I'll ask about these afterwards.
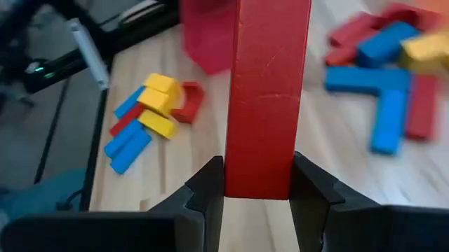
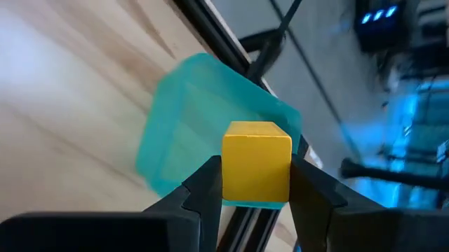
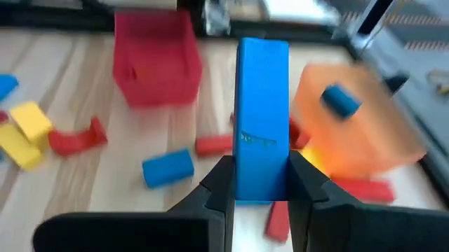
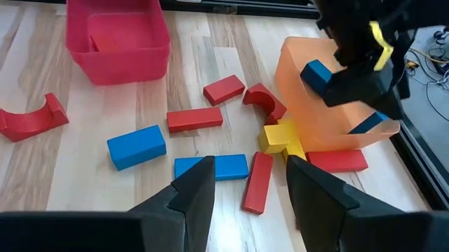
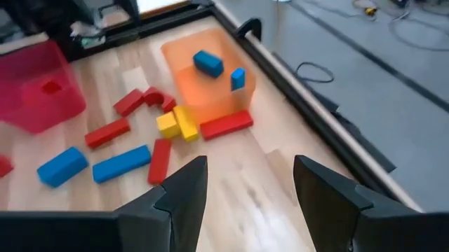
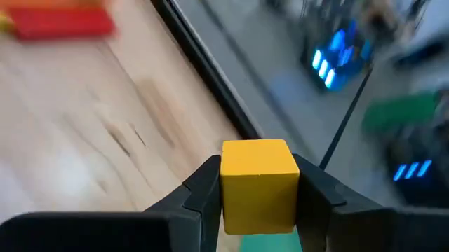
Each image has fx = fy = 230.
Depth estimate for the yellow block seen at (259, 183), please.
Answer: Around 81 mm.
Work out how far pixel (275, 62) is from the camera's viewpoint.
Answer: Around 2311 mm.
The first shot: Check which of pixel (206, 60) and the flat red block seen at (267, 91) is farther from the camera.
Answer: Pixel (206, 60).
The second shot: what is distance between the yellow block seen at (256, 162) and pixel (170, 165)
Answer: Around 173 mm.
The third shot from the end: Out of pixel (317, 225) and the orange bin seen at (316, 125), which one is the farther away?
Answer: The orange bin seen at (316, 125).
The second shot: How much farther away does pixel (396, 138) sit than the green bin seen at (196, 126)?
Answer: Around 3408 mm.
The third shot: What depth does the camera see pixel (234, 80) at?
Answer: Around 430 mm.
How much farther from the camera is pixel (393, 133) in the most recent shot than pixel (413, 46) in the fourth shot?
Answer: 691 mm.
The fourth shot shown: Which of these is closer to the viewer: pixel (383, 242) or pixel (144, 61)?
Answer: Pixel (383, 242).
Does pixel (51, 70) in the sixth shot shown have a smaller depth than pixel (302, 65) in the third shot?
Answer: Yes.
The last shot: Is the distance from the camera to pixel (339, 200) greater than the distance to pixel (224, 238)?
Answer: No.
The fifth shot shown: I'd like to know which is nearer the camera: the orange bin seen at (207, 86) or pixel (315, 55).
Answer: The orange bin seen at (207, 86).
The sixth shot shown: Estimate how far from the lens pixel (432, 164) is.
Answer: Around 2673 mm.
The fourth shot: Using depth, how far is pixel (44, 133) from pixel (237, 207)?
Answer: Around 255 mm.
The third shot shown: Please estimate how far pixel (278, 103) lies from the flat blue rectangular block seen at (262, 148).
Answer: Around 21 mm.
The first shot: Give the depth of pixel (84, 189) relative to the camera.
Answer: Around 376 mm.
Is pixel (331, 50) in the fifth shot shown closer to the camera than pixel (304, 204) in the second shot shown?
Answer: No.
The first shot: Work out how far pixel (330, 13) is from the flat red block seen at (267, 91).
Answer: Around 353 mm.
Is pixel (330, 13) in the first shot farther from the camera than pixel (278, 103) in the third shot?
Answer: Yes.
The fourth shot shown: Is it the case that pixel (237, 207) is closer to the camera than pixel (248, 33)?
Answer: Yes.
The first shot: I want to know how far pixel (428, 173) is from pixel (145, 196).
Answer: Around 338 mm.
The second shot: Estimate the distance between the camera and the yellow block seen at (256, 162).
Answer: Around 96 mm.
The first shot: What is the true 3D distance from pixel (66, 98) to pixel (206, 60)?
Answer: Around 2412 mm.
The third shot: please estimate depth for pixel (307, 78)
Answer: Around 376 mm.
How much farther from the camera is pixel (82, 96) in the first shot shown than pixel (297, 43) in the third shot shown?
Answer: 1585 mm.
